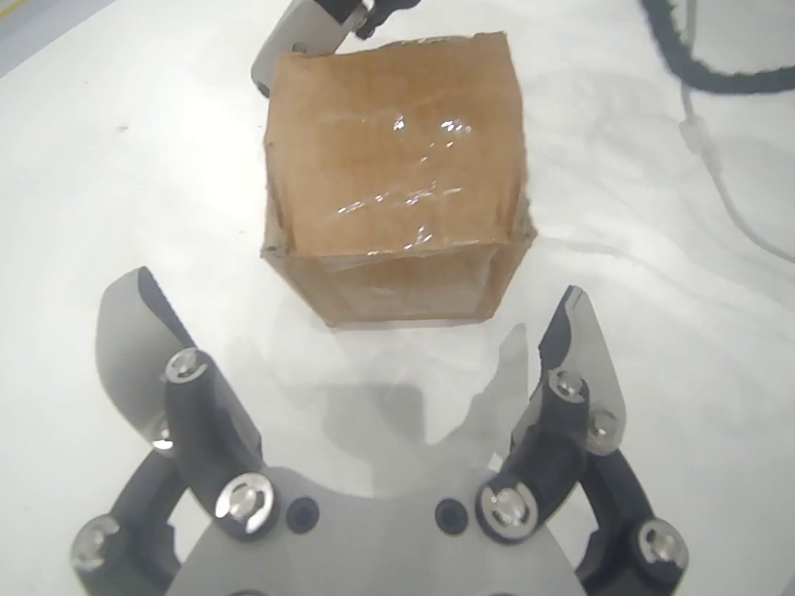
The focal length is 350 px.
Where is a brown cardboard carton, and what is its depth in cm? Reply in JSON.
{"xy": [399, 209], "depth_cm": 9.7}
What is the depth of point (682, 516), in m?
0.124
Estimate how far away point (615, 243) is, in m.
0.169
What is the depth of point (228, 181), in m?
0.212
